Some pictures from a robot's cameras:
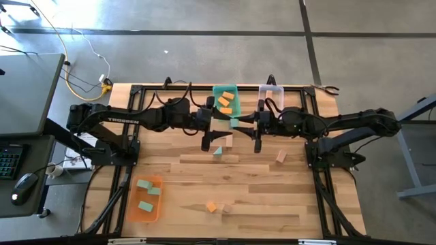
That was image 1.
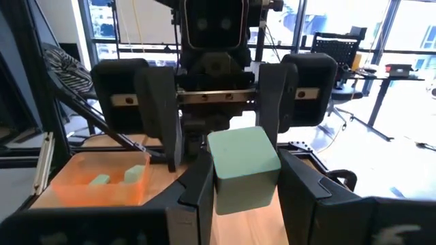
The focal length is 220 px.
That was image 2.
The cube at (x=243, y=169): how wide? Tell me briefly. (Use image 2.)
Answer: Maybe 0.03 m.
